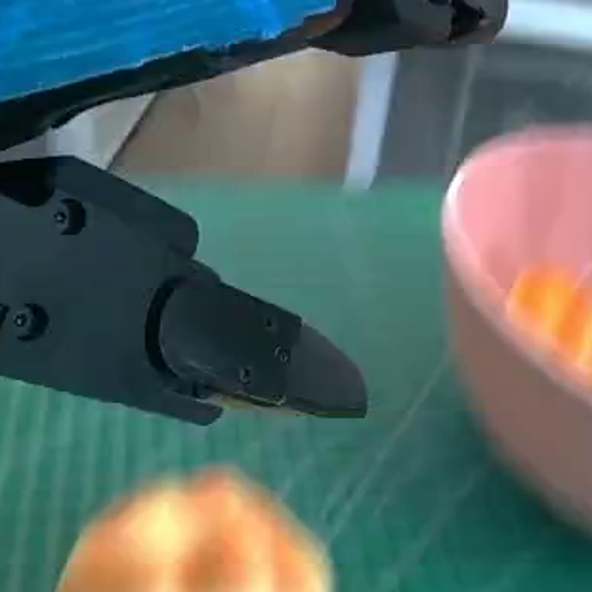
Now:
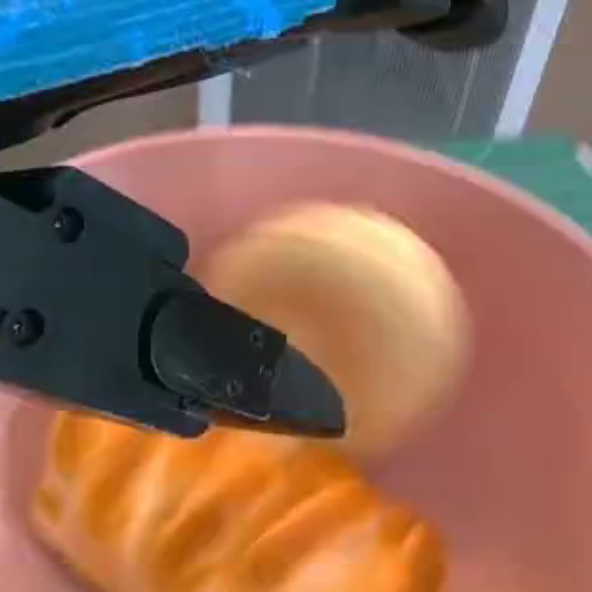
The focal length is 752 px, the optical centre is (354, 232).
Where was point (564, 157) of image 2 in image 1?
out of view
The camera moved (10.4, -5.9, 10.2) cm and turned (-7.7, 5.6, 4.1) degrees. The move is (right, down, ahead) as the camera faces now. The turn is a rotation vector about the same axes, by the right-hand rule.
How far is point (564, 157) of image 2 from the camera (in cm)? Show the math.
In image 1: out of view, so can't triangulate
Estimated depth: about 44.7 cm
